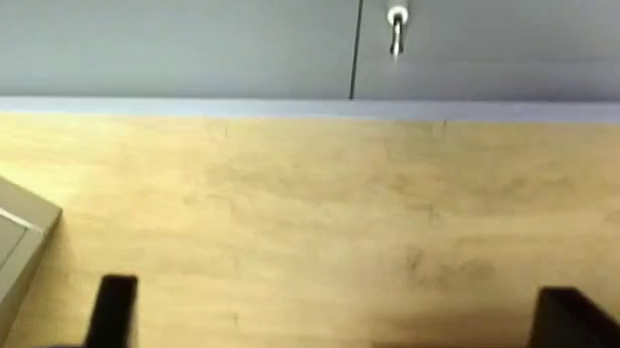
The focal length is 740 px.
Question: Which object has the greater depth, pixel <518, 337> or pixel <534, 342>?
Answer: pixel <518, 337>

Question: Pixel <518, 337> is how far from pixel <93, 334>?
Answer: 54.8 cm

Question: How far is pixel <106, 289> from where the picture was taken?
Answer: 14.9 cm

